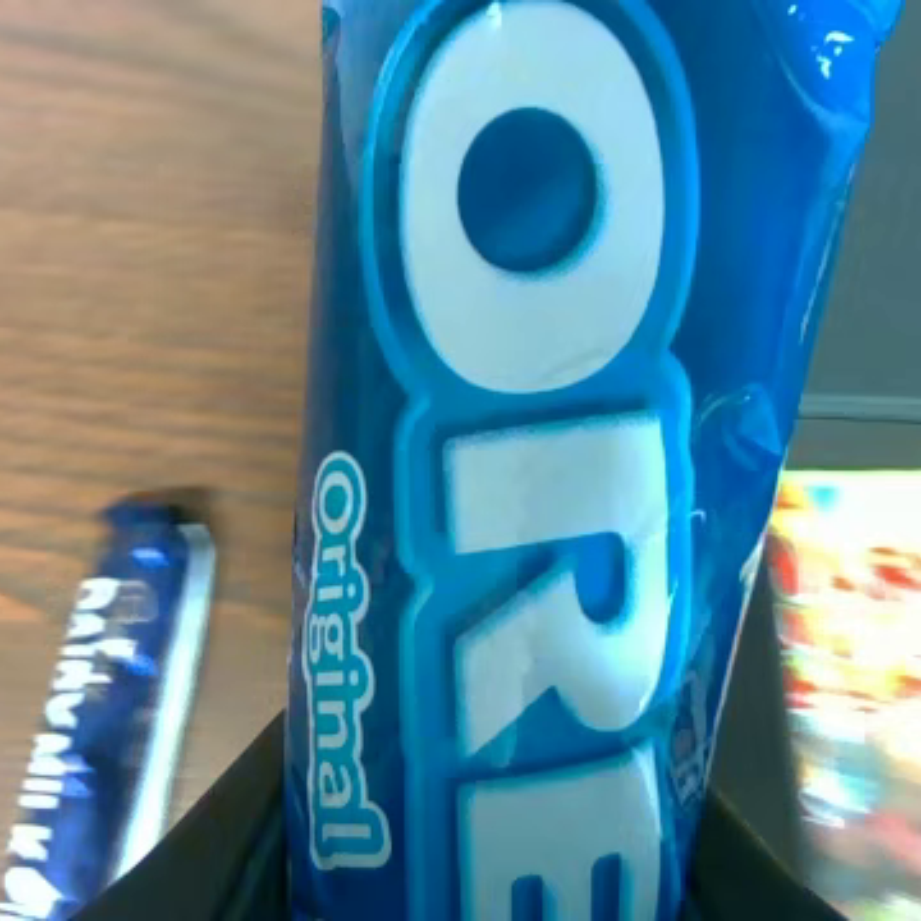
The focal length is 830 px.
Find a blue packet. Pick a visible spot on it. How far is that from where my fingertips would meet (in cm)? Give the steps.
Where the fingertips would meet: at (453, 755), depth ≈ 9.5 cm
Blue packet: at (594, 149), depth ≈ 6.3 cm
Forward = object depth − fingertip depth = 6.3 − 9.5 = -3.2 cm
Right of the fingertips ≈ 1.1 cm
Down from the fingertips ≈ -5.7 cm
Total distance = √(forward² + right² + down²) = √((-3.2)² + 1.1² + (-5.7)²) = 6.6 cm
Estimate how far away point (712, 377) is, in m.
0.064
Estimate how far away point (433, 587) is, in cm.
6.3
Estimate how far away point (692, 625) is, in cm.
6.4
